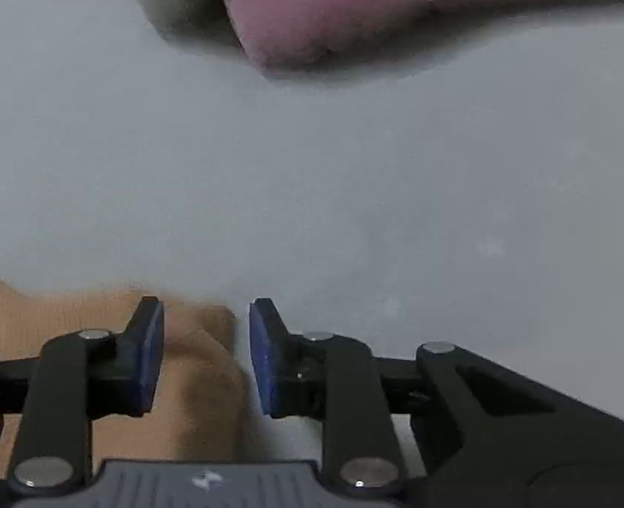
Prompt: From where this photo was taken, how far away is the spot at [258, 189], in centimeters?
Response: 25.3 centimeters or so.

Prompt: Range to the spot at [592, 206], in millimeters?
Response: About 203 millimeters from the camera.

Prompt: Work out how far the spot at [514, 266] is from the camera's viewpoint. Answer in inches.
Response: Maybe 7.6 inches.

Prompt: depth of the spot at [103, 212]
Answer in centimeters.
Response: It's roughly 26.4 centimeters from the lens.

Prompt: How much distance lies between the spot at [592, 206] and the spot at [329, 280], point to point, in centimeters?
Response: 11.1 centimeters or so.

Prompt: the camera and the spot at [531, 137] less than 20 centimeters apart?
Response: no

